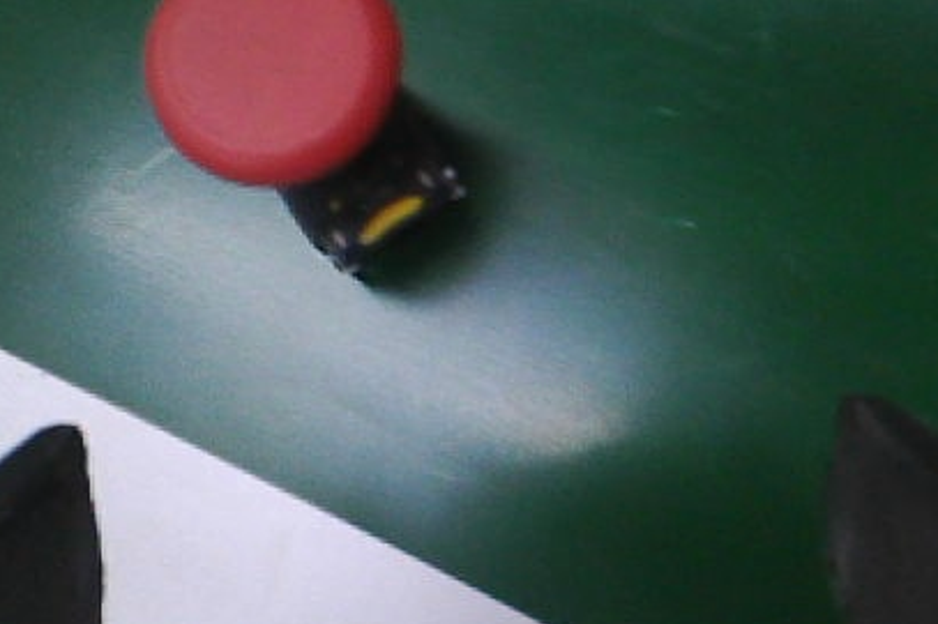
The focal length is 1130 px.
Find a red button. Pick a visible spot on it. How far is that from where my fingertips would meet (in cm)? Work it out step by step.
Where the fingertips would meet: pixel (480, 500), depth ≈ 11.7 cm
Red button: pixel (277, 37), depth ≈ 15.9 cm
Ahead = object depth − fingertip depth = 15.9 − 11.7 = 4.2 cm
Right of the fingertips ≈ -2.7 cm
Down from the fingertips ≈ -5.3 cm
Total distance = √(ahead² + right² + down²) = √(4.2² + (-2.7)² + (-5.3)²) = 7.3 cm
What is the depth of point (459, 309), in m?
0.224
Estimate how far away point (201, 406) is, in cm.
22.5
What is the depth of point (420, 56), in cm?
23.7
